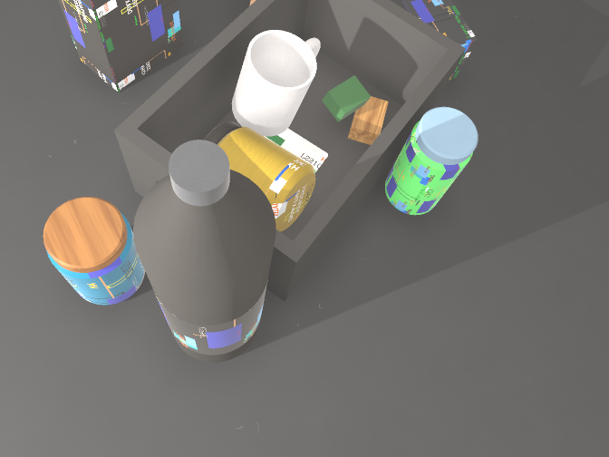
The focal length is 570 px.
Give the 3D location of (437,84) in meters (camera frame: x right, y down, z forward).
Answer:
(0.133, -0.143, 0.565)

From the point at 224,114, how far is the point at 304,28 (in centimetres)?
15.4

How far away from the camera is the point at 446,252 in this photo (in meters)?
0.627

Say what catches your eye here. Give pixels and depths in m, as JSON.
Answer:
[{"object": "bottle", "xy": [207, 251], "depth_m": 0.319}, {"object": "block", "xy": [368, 121], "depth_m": 0.650}, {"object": "mug", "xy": [280, 69], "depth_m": 0.589}]

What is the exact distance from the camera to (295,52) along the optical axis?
558 mm

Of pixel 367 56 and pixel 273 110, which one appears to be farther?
pixel 367 56

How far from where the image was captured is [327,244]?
0.602 metres

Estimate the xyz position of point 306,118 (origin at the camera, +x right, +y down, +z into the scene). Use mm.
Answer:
(3, -130, 671)

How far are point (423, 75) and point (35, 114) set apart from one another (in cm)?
43.4

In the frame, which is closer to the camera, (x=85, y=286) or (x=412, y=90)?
(x=85, y=286)

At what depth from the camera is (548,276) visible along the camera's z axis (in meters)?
0.630

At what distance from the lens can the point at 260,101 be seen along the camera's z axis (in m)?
0.540

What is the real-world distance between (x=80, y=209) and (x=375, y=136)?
330 millimetres

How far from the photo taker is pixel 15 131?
624 millimetres

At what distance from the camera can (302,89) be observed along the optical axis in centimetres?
52.9

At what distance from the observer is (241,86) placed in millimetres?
551

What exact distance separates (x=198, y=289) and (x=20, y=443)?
296mm

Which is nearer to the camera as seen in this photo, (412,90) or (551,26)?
(412,90)
